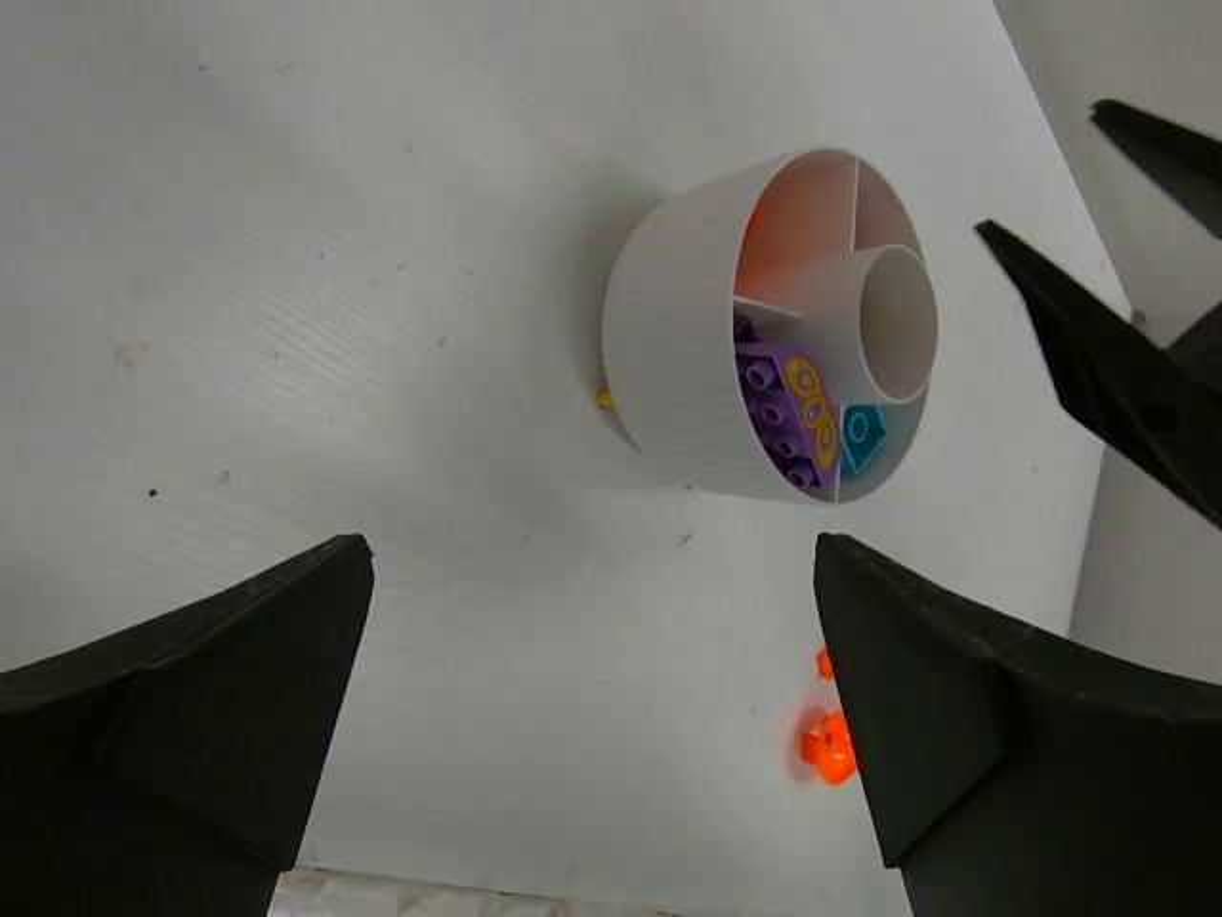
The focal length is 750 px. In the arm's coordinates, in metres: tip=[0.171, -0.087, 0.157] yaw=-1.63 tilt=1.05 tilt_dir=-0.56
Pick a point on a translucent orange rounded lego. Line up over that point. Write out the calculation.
Translucent orange rounded lego: pixel (829, 746)
Going straight down, the gripper lands at: (326, 509)
Error right in the picture ≈ 0.296 m
Error up in the picture ≈ -0.159 m
Picture right, in the arm's axes = (cos(yaw), sin(yaw)) = (cos(-1.63), sin(-1.63)) = (-0.059, -0.998)
Picture up, in the arm's axes = (-sin(yaw), cos(yaw)) = (0.998, -0.059)
Move = error right × picture right + error up × picture up = 0.296 × (-0.059, -0.998) + (-0.159) × (0.998, -0.059) = (-0.176, -0.286) m
New position = tip + move = (0.171, -0.087) + (-0.176, -0.286) = (-0.005, -0.373) m
Length of the move = √((-0.176)² + (-0.286)²) = 0.336 m
Lined up before the move (within 0.02 m)? 0.336 ≥ 0.02, so no
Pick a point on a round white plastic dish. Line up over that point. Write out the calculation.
Round white plastic dish: pixel (816, 209)
Going straight down, the gripper lands at: (326, 509)
Error right in the picture ≈ 0.179 m
Error up in the picture ≈ 0.123 m
Picture right, in the arm's axes = (cos(yaw), sin(yaw)) = (cos(-1.63), sin(-1.63)) = (-0.059, -0.998)
Picture up, in the arm's axes = (-sin(yaw), cos(yaw)) = (0.998, -0.059)
Move = error right × picture right + error up × picture up = 0.179 × (-0.059, -0.998) + 0.123 × (0.998, -0.059) = (0.112, -0.186) m
New position = tip + move = (0.171, -0.087) + (0.112, -0.186) = (0.283, -0.273) m
Length of the move = √(0.112² + (-0.186)²) = 0.217 m
Lined up before the move (within 0.02 m)? 0.217 ≥ 0.02, so no
